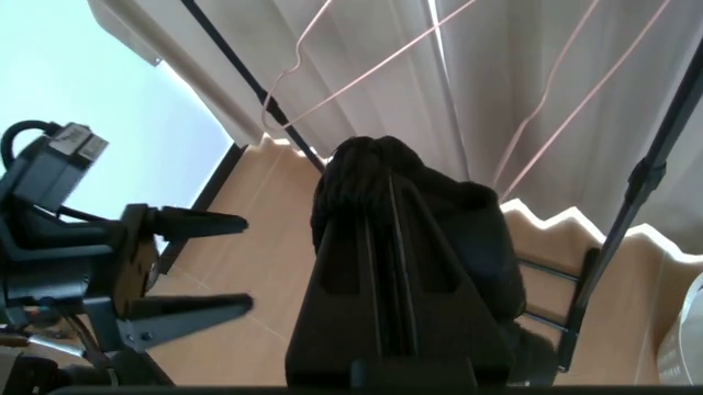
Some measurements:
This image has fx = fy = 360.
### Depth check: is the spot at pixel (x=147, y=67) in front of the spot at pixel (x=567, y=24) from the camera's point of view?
No.

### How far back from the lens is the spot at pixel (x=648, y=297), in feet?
3.5 feet.

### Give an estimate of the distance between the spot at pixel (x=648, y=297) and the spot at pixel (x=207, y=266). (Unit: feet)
5.9 feet.

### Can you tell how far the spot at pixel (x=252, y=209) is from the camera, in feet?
6.2 feet.

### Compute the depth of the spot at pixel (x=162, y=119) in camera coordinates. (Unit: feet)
5.6 feet.

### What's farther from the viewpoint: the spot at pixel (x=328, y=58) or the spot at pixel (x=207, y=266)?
The spot at pixel (x=207, y=266).

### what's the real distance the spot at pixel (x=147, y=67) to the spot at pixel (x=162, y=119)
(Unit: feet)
0.8 feet.

